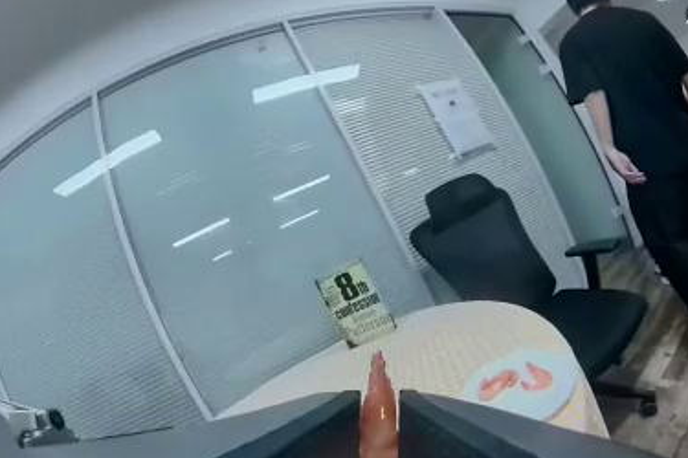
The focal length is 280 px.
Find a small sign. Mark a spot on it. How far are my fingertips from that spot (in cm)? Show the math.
Where the fingertips would meet: pixel (360, 388), depth ≈ 10.7 cm
Small sign: pixel (358, 308), depth ≈ 85.0 cm
Forward = object depth - fingertip depth = 85.0 - 10.7 = 74.3 cm
Right of the fingertips ≈ -5.3 cm
Down from the fingertips ≈ 10.6 cm
Total distance = √(forward² + right² + down²) = √(74.3² + (-5.3)² + 10.6²) = 75.2 cm
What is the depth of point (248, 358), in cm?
104.0
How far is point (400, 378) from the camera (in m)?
0.524
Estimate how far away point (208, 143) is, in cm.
108.5
